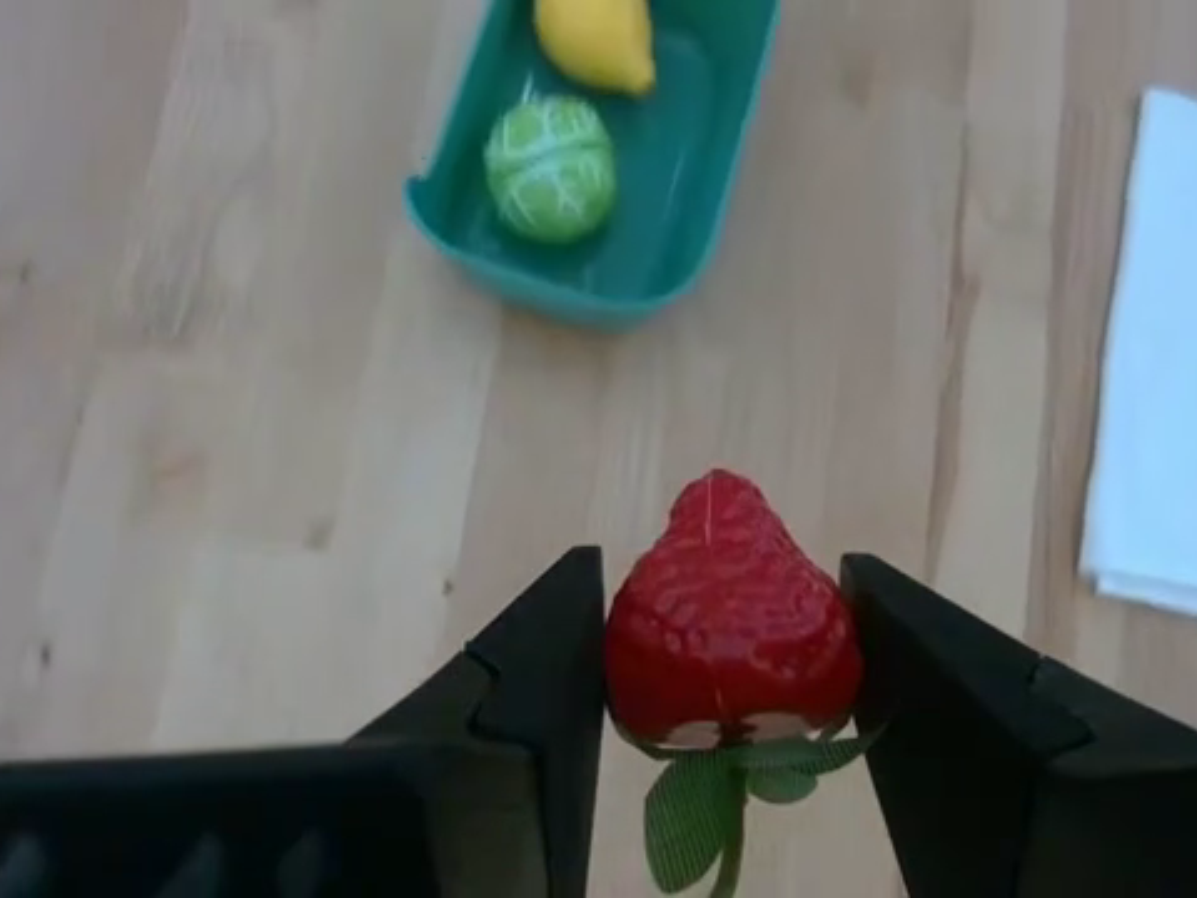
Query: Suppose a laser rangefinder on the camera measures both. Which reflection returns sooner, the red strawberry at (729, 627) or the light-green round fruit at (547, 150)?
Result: The red strawberry.
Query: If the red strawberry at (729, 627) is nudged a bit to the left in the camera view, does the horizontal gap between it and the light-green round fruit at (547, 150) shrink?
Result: Yes.
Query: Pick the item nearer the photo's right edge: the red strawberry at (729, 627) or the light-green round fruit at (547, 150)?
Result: The red strawberry.
